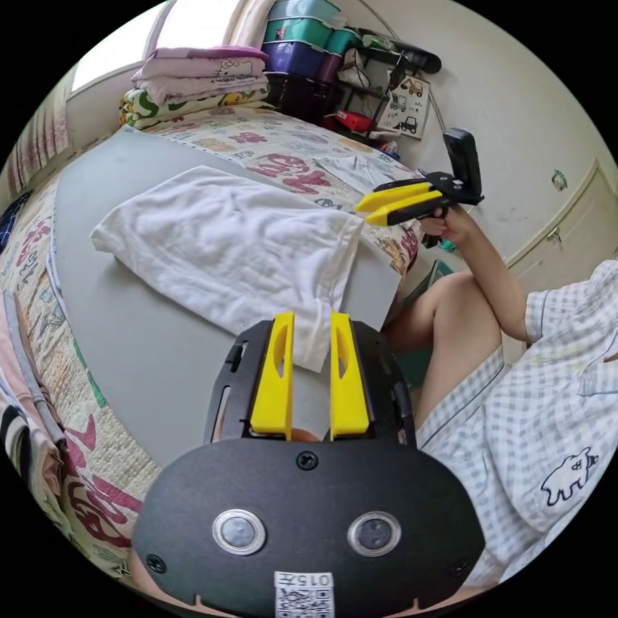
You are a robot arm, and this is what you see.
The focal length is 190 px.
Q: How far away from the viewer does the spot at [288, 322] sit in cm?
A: 11.1 centimetres
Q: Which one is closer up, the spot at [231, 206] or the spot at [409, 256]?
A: the spot at [231, 206]
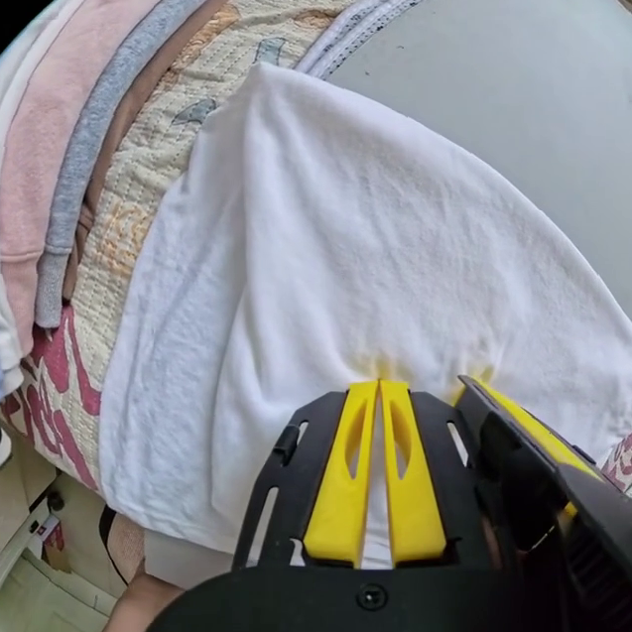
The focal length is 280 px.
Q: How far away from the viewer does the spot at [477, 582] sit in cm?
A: 3.1 centimetres
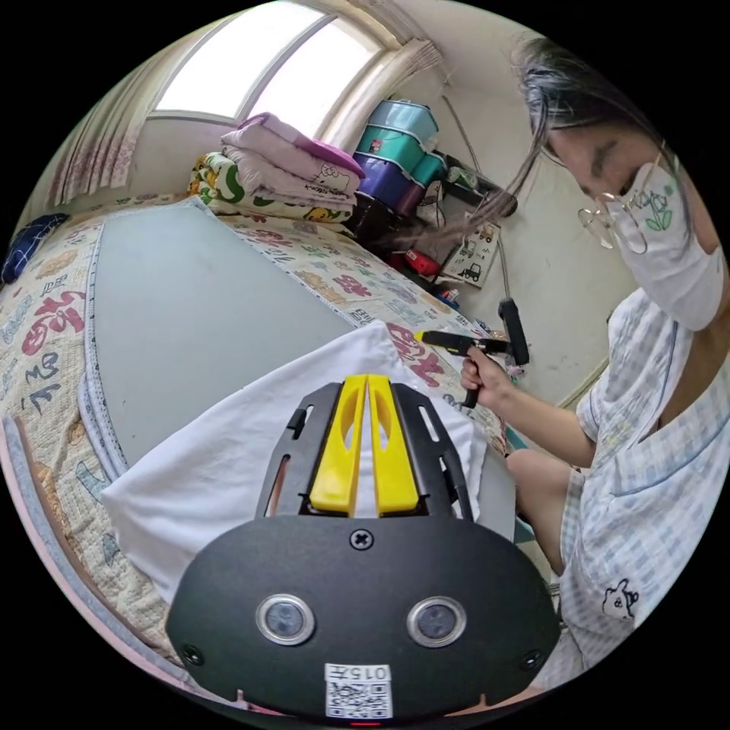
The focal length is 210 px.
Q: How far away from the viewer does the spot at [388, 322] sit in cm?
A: 53.9 centimetres
